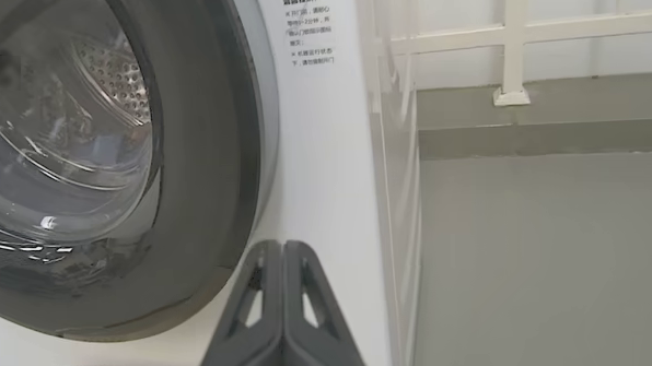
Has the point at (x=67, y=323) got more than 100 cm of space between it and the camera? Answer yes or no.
No
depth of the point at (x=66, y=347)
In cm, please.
56.6 cm
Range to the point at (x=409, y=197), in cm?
62.5 cm
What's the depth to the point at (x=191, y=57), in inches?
12.8 in
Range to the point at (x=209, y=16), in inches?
12.1 in
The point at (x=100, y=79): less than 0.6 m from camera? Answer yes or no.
Yes
